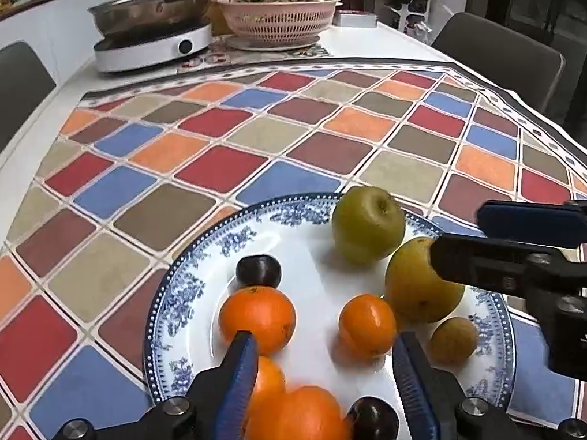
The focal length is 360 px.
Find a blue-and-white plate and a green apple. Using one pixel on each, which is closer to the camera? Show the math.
Blue-and-white plate: pixel (292, 229), depth ≈ 25.1 cm
Green apple: pixel (369, 221), depth ≈ 21.1 cm
Depths: 21.1 < 25.1
Closer to the camera: green apple
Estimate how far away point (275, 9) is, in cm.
49.9
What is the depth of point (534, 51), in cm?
55.5
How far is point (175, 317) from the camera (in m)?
0.191
